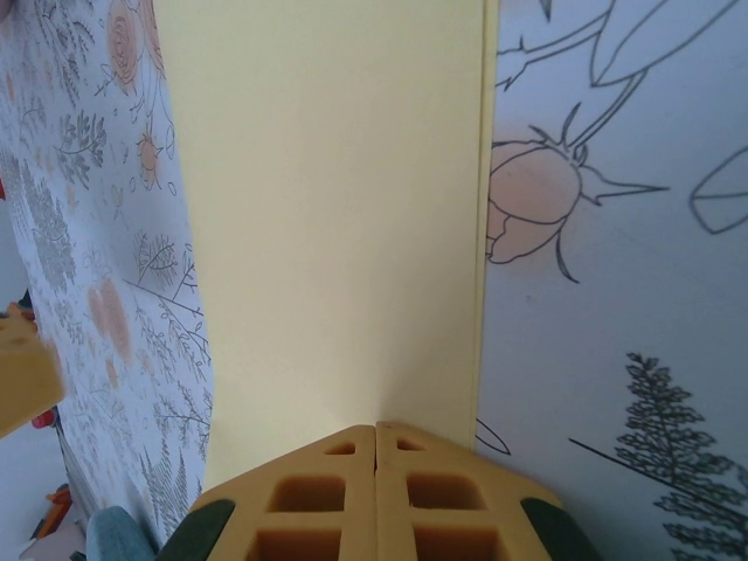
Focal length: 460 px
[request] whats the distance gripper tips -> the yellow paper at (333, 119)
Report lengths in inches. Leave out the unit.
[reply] 2.5
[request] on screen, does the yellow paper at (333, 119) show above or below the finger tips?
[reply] above
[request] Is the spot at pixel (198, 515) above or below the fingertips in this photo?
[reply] below
